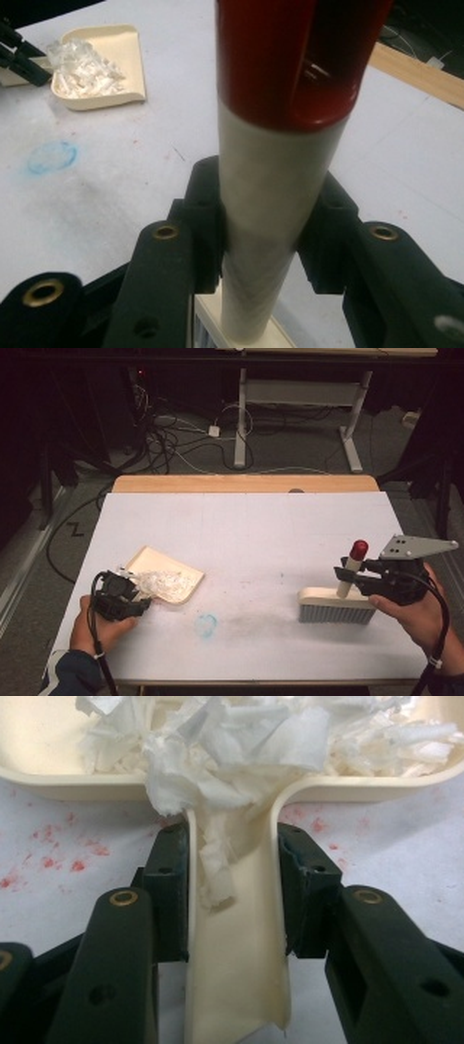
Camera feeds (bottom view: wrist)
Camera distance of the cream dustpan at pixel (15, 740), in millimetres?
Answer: 101mm or so.
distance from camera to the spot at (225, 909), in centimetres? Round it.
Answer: I'd say 9cm.
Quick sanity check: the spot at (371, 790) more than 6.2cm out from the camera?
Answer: Yes.
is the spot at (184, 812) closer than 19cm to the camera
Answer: Yes.
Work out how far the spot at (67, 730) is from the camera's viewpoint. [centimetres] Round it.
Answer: Looks like 10cm.
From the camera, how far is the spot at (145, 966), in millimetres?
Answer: 55mm.
